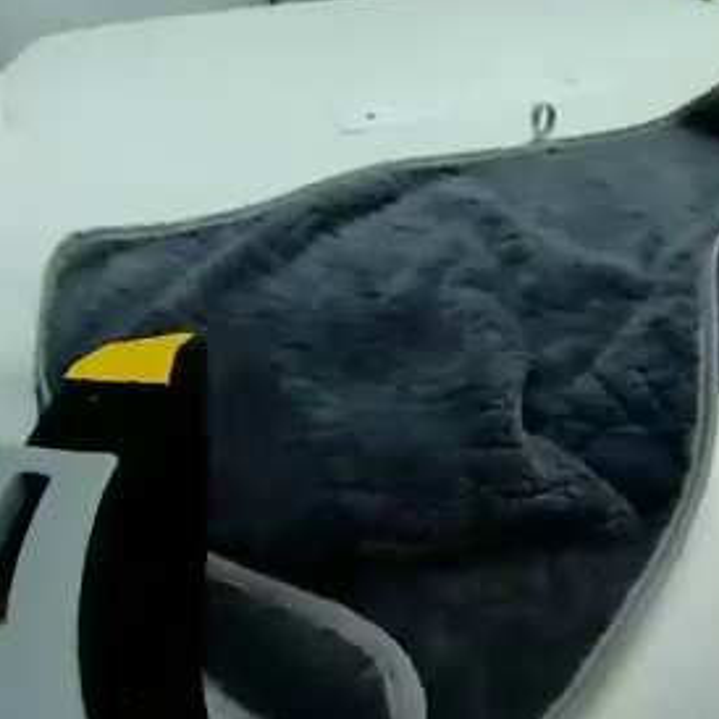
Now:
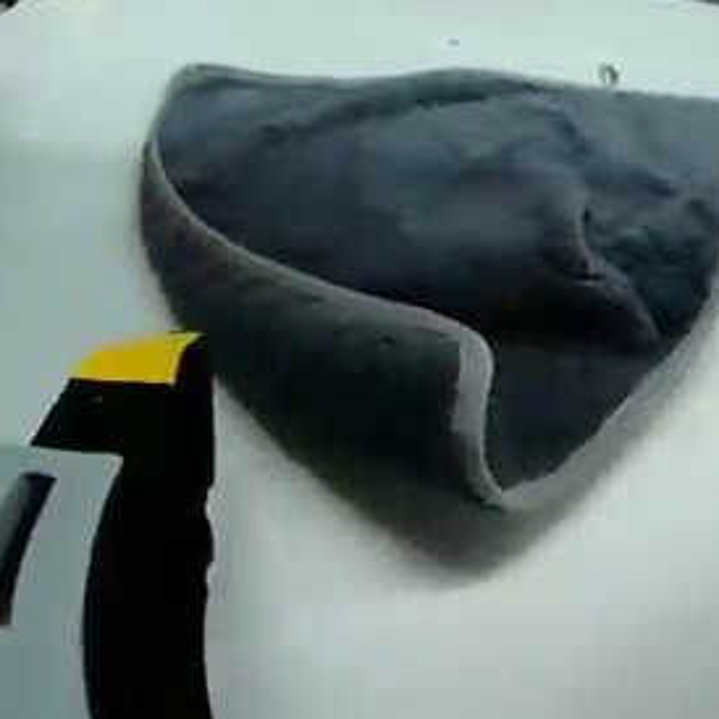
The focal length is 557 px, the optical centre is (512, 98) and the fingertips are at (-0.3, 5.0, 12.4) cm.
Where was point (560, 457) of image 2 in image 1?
[540, 713]
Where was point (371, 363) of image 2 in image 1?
[296, 668]
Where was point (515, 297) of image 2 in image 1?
[459, 529]
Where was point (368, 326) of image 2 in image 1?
[281, 628]
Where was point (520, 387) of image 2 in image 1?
[485, 636]
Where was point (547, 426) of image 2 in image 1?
[521, 682]
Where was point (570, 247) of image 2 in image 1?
[511, 459]
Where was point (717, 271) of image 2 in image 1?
[698, 405]
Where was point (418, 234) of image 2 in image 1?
[331, 444]
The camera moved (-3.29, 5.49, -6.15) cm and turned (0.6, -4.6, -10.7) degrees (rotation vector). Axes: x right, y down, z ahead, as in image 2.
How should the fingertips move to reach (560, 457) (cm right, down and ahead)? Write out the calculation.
Match in image 1: (540, 713)
Lens distortion: too large to triangulate
Estimated depth ≈ 14.4 cm
Right of the camera ≈ 1.5 cm
Down from the camera ≈ 11.0 cm
Offset = (right, down, depth) - fingertips = (1.5, 11.0, 14.4) - (-0.3, 5.0, 12.4) = (1.8, 6.0, 2.0) cm
Would the fingertips close on that exact spot? no
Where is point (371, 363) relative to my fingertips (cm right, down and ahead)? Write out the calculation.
Match in image 1: (296, 668)
Lens distortion: too large to triangulate
Estimated depth ≈ 13.5 cm
Right of the camera ≈ -3.8 cm
Down from the camera ≈ 7.2 cm
Offset = (right, down, depth) - fingertips = (-3.8, 7.2, 13.5) - (-0.3, 5.0, 12.4) = (-3.5, 2.2, 1.1) cm
Would the fingertips close on that exact spot? no
